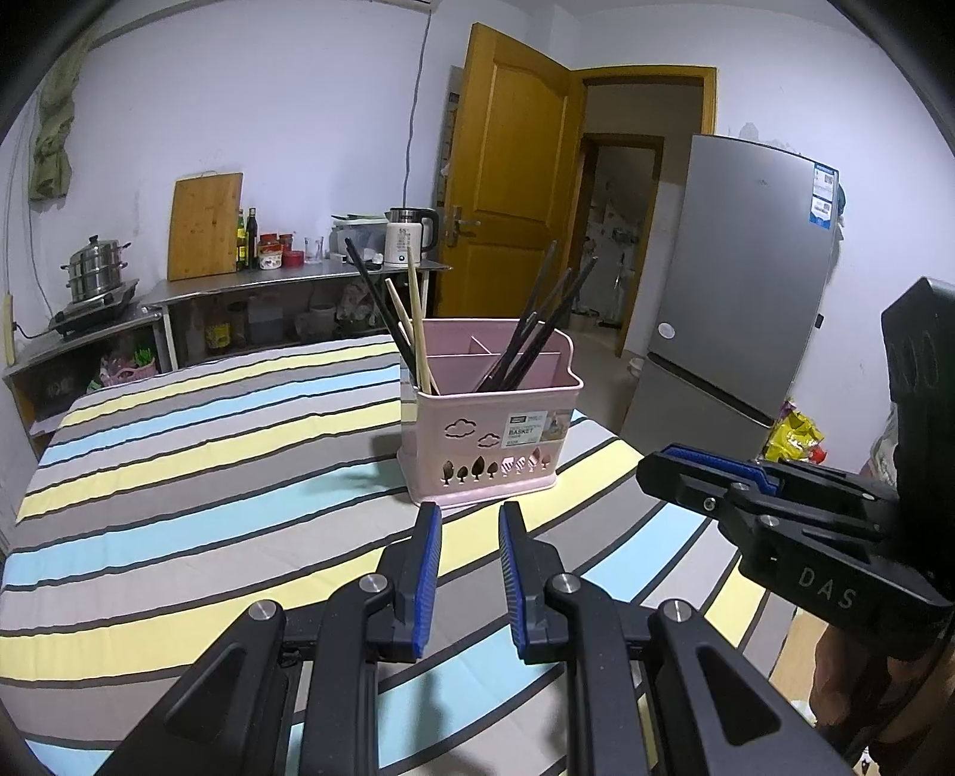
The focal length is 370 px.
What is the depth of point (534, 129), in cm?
138.1
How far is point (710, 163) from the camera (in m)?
0.709
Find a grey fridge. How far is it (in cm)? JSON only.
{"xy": [751, 262], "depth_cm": 73.3}
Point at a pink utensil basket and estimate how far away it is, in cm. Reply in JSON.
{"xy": [469, 448], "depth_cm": 29.8}
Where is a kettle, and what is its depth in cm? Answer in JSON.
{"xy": [406, 235], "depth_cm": 124.3}
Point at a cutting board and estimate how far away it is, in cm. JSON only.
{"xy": [203, 219], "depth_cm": 101.4}
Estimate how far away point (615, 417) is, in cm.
203.7
